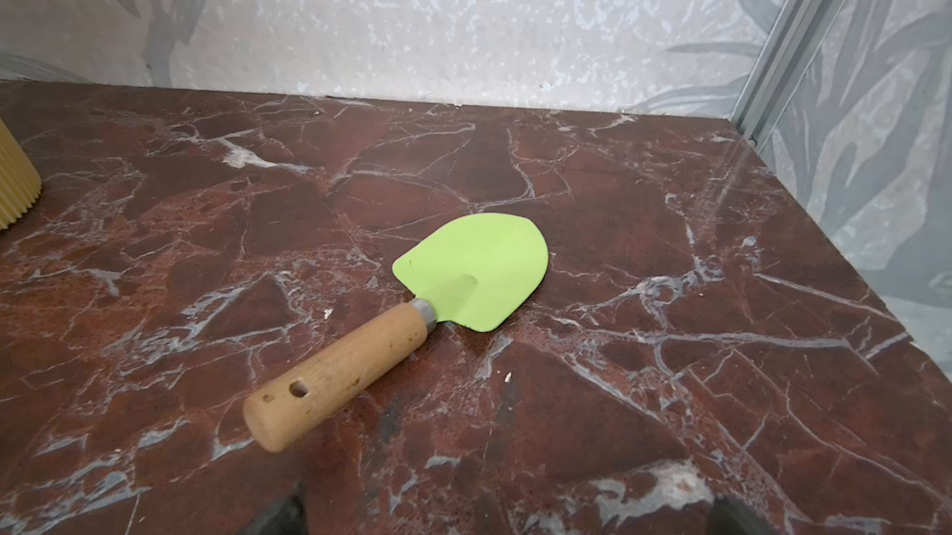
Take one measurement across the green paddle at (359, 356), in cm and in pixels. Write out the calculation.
Real size ≈ 18.7 cm
Opposite edges: (254, 435), (535, 227)
Apparent size = √((535 − 254)² + (435 − 227)²) = 350 px
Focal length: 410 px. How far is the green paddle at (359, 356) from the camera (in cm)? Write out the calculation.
Depth = focal length × real size / apparent size = 410 × 18.7 / 350 = 21.9 cm
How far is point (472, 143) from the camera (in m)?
0.35
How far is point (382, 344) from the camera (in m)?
0.18
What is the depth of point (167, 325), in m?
0.21
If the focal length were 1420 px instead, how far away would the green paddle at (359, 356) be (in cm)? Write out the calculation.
Depth = focal length × real size / apparent size = 1420 × 18.7 / 350 = 75.9 cm
